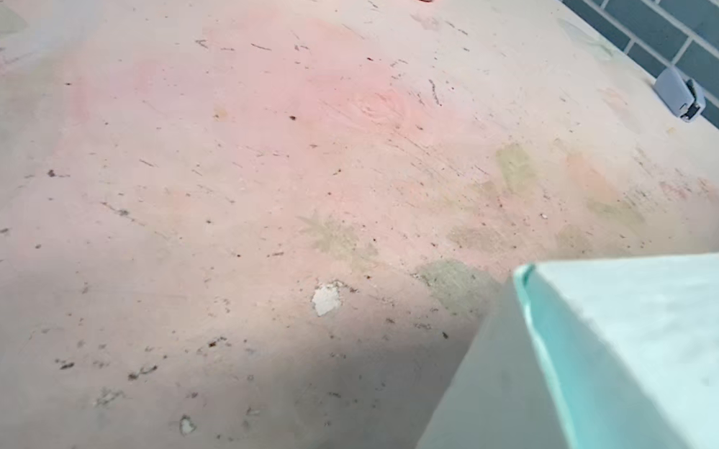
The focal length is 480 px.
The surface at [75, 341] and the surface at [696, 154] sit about 494mm from each other.
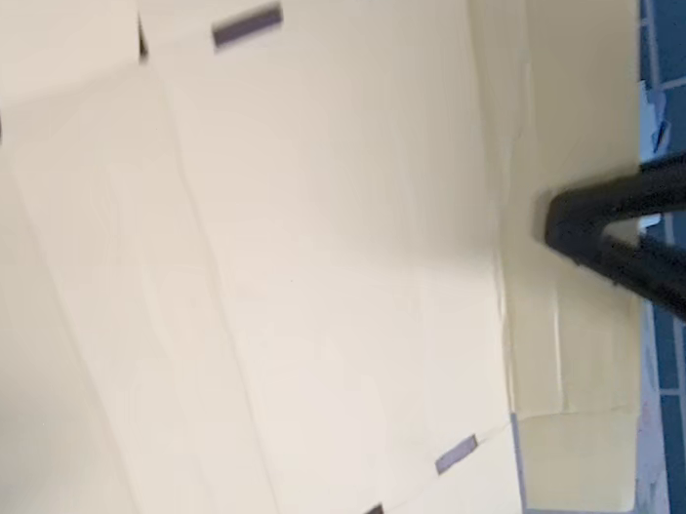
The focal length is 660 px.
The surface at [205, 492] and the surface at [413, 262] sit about 92mm from each other.
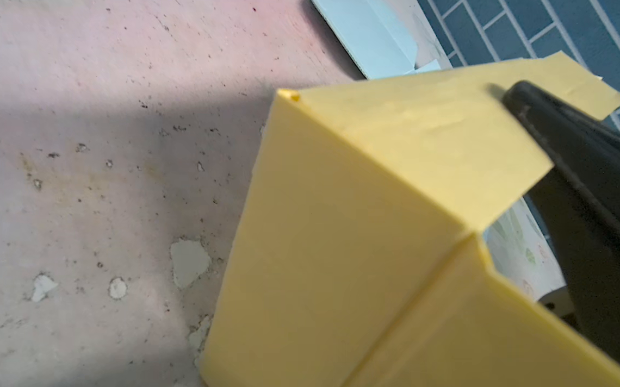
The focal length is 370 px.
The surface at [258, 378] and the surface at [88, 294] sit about 62mm from each other.
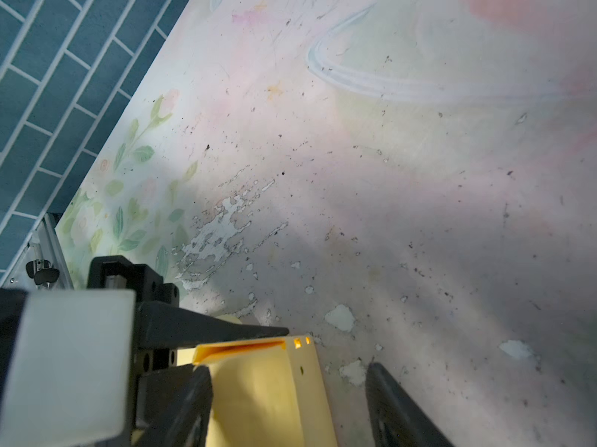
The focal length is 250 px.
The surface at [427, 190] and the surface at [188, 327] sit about 178mm from each other.
